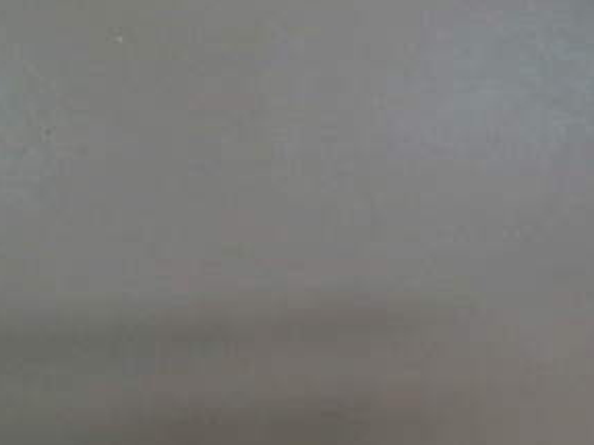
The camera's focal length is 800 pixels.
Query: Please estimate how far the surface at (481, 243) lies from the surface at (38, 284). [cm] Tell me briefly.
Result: approx 35.2 centimeters
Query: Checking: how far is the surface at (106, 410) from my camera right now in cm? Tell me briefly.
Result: Roughly 66.7 centimeters.
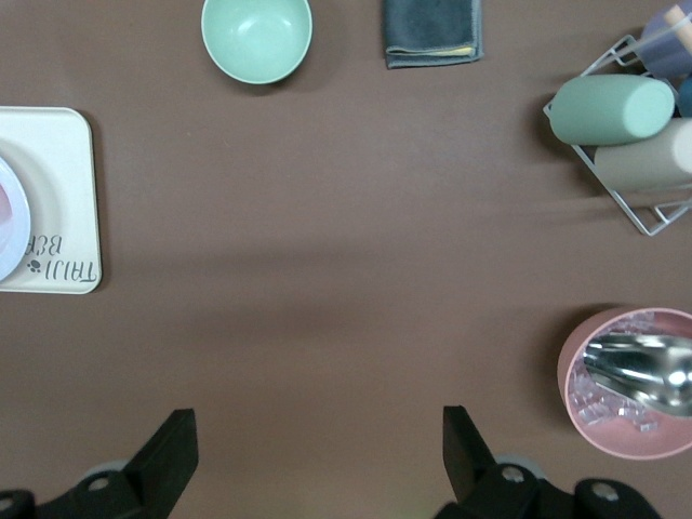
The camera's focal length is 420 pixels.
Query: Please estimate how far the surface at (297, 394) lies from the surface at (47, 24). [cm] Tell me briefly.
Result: approx 62.5 centimeters
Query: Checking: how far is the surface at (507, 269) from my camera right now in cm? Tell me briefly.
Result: Roughly 58.5 centimeters.
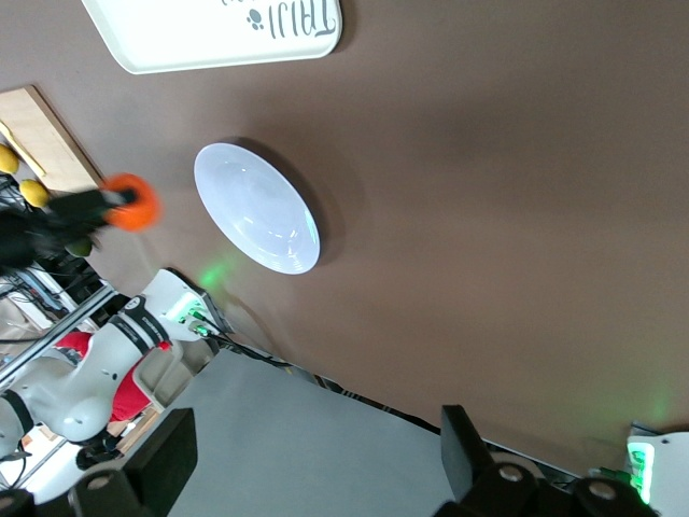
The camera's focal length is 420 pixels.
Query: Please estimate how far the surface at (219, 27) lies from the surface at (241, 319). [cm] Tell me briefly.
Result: approx 68.0 centimeters
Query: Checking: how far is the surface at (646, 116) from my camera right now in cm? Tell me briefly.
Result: Roughly 28.7 centimeters.
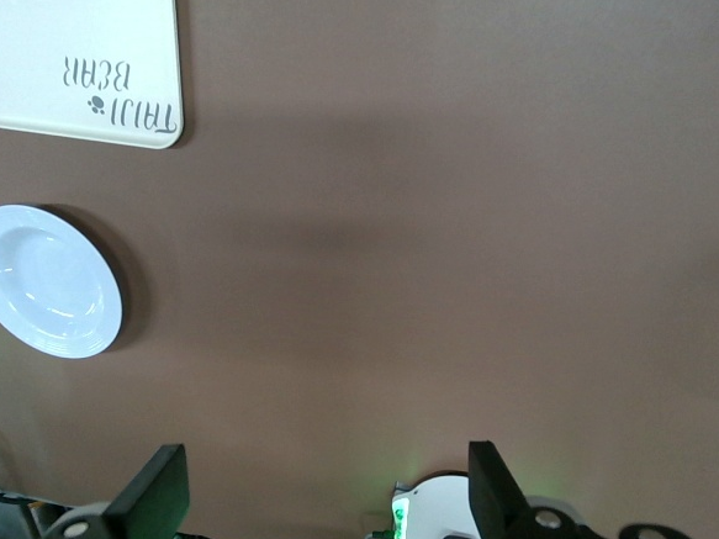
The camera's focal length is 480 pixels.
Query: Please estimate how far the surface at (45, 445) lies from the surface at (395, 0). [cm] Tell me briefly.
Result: approx 87.0 centimeters
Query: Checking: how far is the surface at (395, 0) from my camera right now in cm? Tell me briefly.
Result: Roughly 43.2 centimeters.
